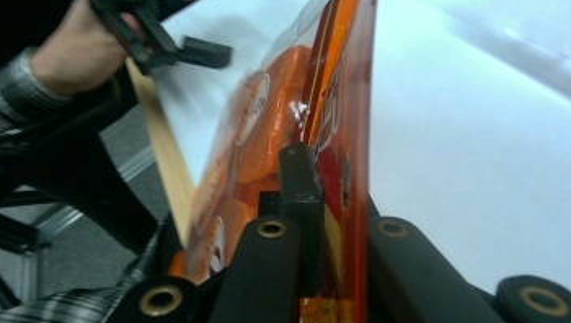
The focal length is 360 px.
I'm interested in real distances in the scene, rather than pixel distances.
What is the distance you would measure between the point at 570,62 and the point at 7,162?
1.538ft

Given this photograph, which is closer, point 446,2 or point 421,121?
point 421,121

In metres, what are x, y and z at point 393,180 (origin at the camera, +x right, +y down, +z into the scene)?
(0.069, 0.012, 0.228)

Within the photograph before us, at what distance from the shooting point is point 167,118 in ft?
1.155

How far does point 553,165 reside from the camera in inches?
7.78

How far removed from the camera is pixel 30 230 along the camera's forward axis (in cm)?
127.2

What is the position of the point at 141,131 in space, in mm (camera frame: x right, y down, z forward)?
(-588, -124, 1427)

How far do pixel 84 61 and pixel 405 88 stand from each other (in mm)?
269

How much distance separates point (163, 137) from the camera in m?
0.341

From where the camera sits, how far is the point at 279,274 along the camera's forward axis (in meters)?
0.061

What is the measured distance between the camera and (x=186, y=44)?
269 millimetres

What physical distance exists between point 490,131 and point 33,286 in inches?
57.78

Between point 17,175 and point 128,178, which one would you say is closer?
point 17,175

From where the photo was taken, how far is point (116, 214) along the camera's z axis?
476mm

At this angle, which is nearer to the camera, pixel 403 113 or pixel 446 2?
pixel 403 113

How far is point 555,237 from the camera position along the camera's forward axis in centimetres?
18.0

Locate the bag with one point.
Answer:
(317, 119)

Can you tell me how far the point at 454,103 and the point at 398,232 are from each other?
199 mm
